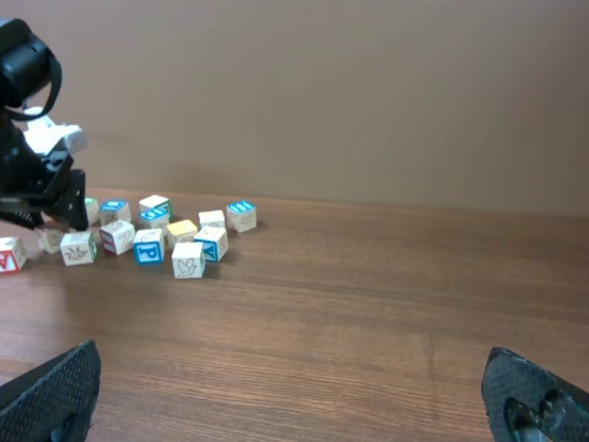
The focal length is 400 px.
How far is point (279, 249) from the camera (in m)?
0.494
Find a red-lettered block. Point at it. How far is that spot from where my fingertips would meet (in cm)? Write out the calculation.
Where the fingertips would meet: pixel (291, 365), depth ≈ 9.5 cm
Red-lettered block: pixel (5, 253), depth ≈ 43.9 cm
Forward = object depth - fingertip depth = 43.9 - 9.5 = 34.4 cm
Right of the fingertips ≈ -31.9 cm
Down from the fingertips ≈ 0.3 cm
Straight-line distance = √(forward² + right² + down²) = √(34.4² + (-31.9)² + 0.3²) = 46.9 cm
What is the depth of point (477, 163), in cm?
56.9
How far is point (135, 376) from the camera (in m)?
0.317
